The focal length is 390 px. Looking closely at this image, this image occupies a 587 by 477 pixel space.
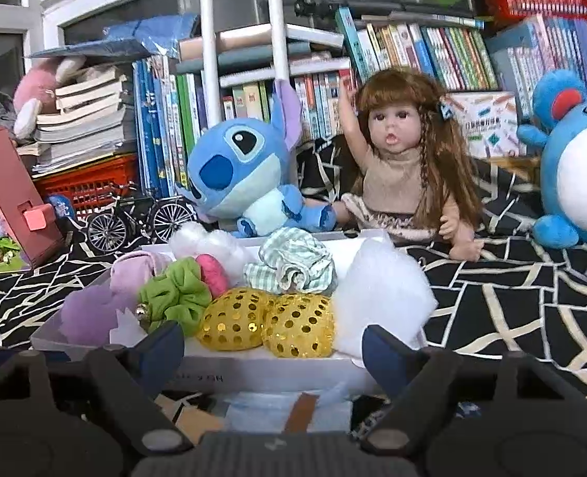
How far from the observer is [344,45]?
0.545 metres

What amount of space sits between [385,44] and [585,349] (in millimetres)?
516

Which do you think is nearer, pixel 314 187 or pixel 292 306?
pixel 292 306

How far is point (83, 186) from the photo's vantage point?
0.605 meters

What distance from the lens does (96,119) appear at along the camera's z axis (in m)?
0.557

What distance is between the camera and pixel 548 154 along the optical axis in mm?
407

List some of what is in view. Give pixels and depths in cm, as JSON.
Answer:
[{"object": "model bicycle", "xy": [141, 221], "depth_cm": 58.5}, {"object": "doll", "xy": [401, 163], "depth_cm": 45.6}, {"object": "blue Stitch plush", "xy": [240, 169], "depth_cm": 46.8}, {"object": "white box", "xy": [261, 372], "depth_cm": 23.3}, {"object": "red house model", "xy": [0, 205], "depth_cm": 48.5}, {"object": "green checked scrunchie", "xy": [292, 265], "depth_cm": 30.5}]

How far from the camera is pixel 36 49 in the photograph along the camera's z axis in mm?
748

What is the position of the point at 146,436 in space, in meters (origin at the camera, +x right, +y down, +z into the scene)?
(-0.026, 0.036, 0.060)

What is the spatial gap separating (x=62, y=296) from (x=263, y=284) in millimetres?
268

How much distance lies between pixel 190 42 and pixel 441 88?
15.74 inches

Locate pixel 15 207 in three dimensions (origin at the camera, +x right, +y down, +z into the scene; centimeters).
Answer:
(-45.3, -5.1, 51.6)

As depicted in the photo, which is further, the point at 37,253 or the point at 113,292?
the point at 37,253

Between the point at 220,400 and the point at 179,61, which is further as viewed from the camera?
the point at 179,61

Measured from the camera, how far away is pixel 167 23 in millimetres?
713

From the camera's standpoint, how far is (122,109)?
551mm

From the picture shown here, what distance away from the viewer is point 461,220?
427 millimetres

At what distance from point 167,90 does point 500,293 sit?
1.775ft
